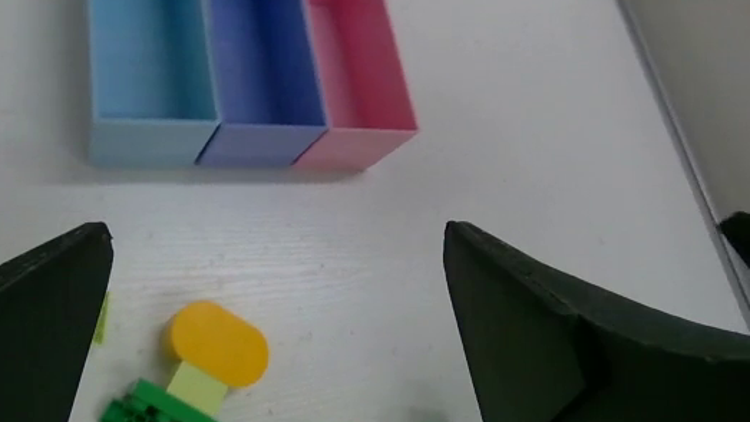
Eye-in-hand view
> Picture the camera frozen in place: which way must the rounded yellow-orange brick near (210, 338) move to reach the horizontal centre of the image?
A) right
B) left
A
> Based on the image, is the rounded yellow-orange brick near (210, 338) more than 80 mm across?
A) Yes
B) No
B
